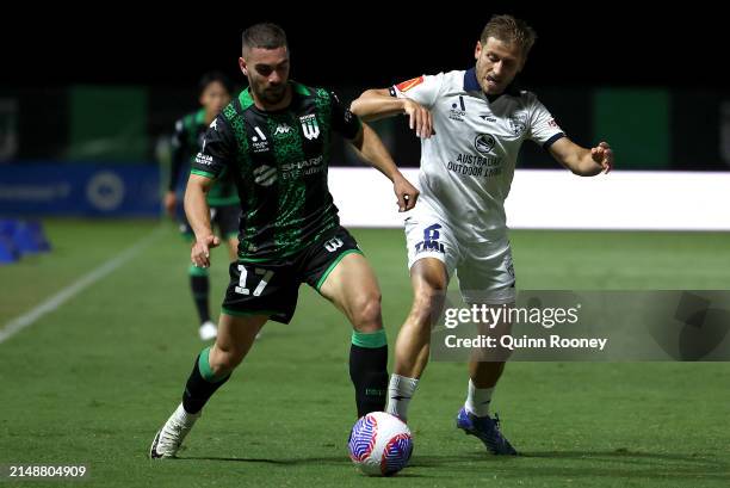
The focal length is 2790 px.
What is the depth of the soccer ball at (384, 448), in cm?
1254.7
